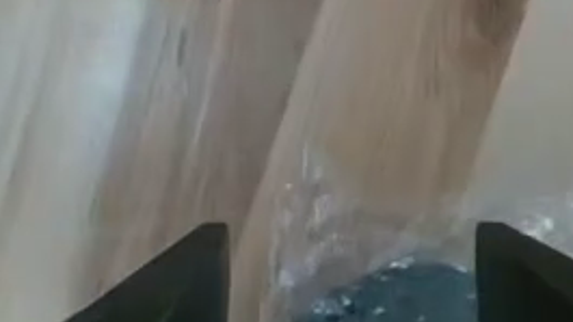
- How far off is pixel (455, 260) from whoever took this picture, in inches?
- Maybe 6.1 inches.
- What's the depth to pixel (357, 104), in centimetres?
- Pixel (357, 104) sits about 15.4 centimetres away.
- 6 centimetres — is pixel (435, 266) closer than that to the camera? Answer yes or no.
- No
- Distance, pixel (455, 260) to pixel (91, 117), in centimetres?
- It's about 8.6 centimetres.
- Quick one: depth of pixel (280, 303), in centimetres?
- I'd estimate 15.6 centimetres.
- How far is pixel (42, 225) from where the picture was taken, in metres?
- 0.156 metres or so.
